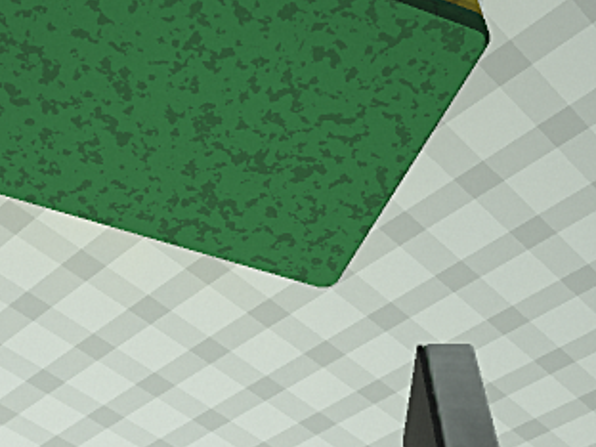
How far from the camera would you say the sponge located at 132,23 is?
around 14.9cm

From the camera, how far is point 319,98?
around 16.0cm

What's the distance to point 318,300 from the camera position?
around 24.5cm

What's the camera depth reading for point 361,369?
around 26.5cm

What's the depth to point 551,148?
around 21.1cm

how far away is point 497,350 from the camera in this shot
around 25.9cm

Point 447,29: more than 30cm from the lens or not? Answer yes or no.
no

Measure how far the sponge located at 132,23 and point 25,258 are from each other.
around 10.4cm

